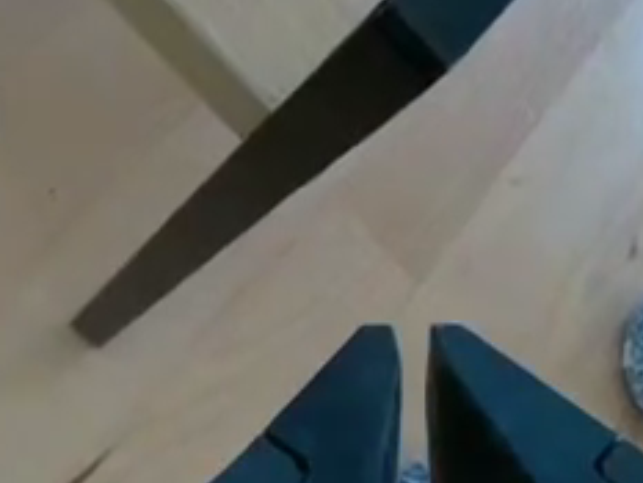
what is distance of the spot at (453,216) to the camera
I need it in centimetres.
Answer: 32.6
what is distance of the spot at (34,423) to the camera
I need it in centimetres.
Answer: 24.1
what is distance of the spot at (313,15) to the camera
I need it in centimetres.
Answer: 13.1
